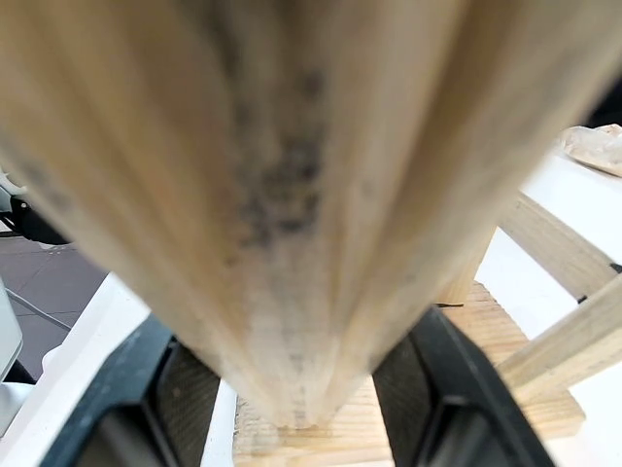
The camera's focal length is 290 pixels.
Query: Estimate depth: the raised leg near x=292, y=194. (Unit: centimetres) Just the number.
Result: 4.1
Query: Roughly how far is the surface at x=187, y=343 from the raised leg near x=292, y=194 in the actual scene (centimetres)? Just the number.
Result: 4.6
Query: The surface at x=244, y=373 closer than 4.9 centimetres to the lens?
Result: no
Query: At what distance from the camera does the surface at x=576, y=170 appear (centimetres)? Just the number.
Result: 52.7
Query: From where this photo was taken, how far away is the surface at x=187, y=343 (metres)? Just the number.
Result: 0.067
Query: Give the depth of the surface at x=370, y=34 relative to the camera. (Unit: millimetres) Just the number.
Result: 33
